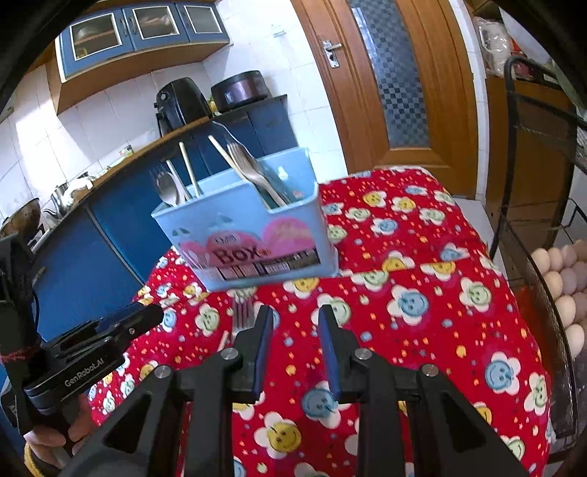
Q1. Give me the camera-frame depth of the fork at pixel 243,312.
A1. 9.5 inches

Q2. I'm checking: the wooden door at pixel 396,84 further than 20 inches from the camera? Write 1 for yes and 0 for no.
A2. 1

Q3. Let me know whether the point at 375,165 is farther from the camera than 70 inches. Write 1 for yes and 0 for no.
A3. 0

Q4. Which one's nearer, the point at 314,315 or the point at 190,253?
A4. The point at 314,315

